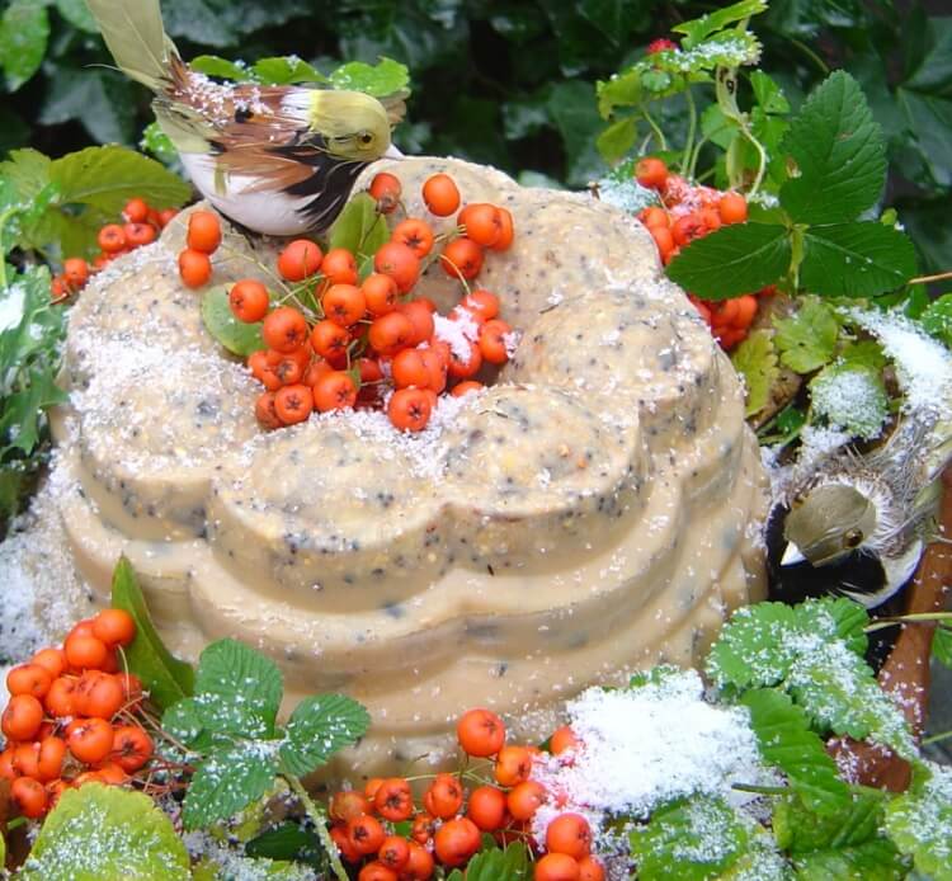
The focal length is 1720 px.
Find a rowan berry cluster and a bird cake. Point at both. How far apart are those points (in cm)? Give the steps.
Rowan berry cluster: at (368, 315), depth ≈ 45.9 cm
Bird cake: at (439, 509), depth ≈ 43.2 cm
Offset across the image ≈ 5.4 cm
Depth offset = 45.9 − 43.2 = 2.7 cm
Total distance = √(offset across the image² + depth offset²) = √(5.4² + 2.7²) = 6.0 cm
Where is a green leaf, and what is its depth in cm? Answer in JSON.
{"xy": [834, 155], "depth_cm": 48.2}
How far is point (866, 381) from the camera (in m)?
0.518
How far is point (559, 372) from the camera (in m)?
0.463
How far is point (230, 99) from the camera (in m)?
0.458
